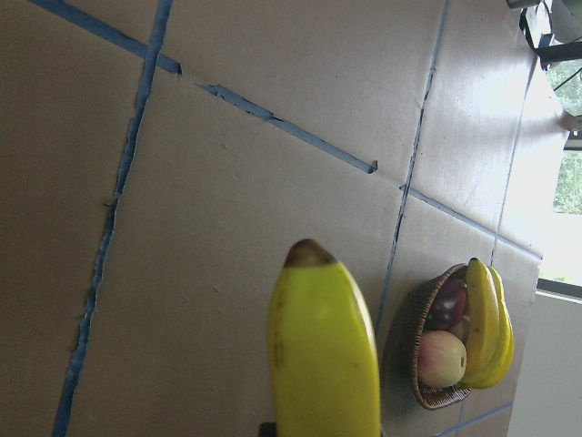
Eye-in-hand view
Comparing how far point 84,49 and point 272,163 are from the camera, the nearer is point 84,49.
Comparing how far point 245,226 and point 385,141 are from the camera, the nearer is point 245,226.
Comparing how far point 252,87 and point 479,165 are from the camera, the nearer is point 252,87.
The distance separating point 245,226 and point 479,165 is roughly fifty-five centimetres.
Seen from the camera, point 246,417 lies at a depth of forty-two centimetres.
